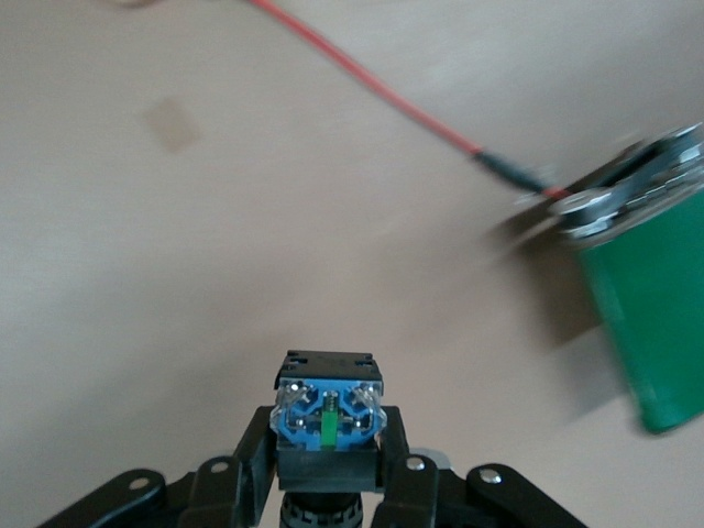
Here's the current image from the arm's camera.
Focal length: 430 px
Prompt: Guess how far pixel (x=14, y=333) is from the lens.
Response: ~273 mm.

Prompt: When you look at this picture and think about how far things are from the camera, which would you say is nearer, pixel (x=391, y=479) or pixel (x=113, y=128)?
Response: Pixel (x=391, y=479).

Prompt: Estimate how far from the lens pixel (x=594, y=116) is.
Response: ~309 mm.

